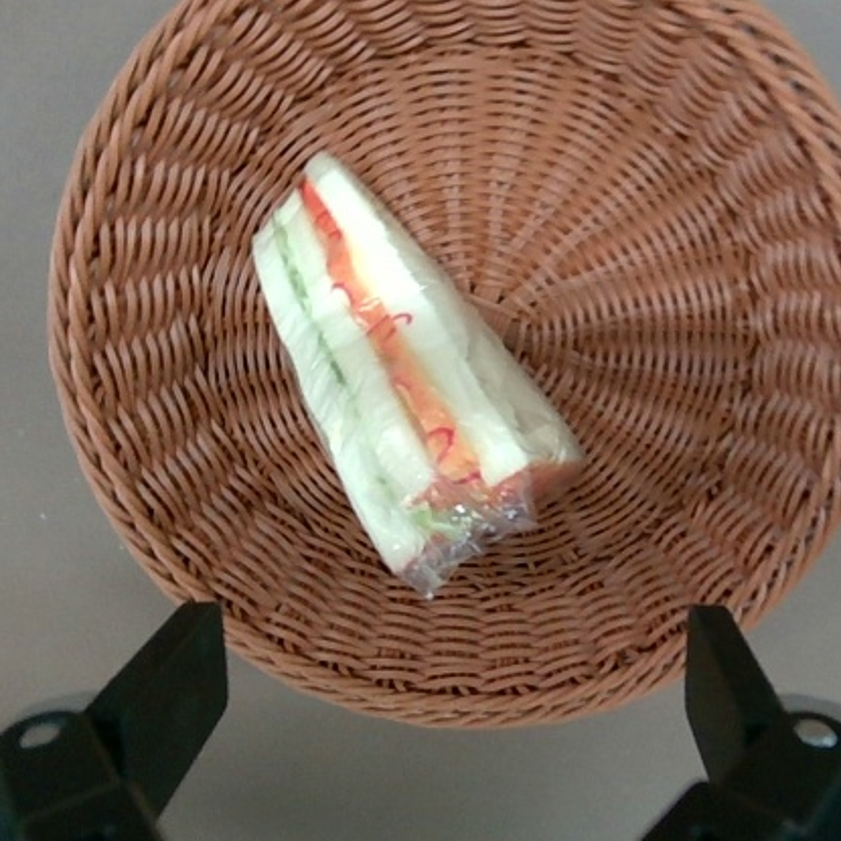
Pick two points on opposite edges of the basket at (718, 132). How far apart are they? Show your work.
True span ≈ 29.2 cm
Opposite edges: (130, 548), (814, 69)
Span in pixels = √((814 − 130)² + (548 − 69)²) = 835 px
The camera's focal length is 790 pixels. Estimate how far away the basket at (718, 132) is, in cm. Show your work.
Depth = focal length × true span / span in pixels = 790 × 29.2 / 835 = 27.6 cm
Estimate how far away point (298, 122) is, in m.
0.297
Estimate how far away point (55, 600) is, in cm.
35.4
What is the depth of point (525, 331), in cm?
30.9
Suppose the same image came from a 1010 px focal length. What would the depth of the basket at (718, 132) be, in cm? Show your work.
Depth = focal length × true span / span in pixels = 1010 × 29.2 / 835 = 35.3 cm
